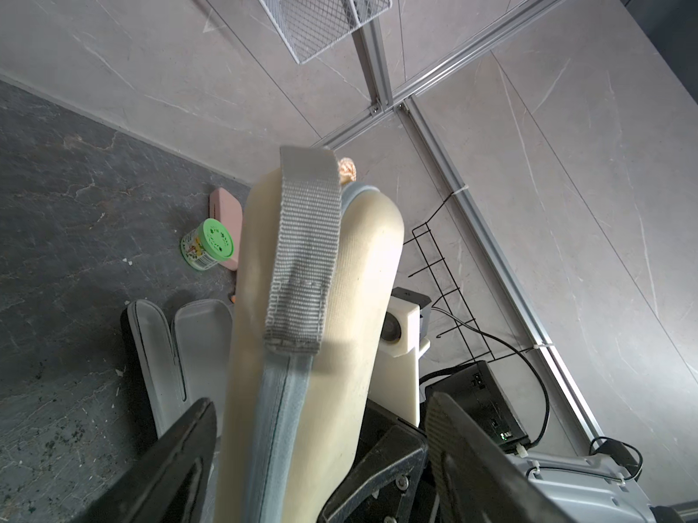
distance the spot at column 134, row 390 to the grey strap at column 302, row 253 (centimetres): 32.5
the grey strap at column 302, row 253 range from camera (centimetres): 8.8
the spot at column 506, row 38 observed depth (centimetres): 72.0
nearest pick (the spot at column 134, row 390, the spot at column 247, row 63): spot at column 134, row 390
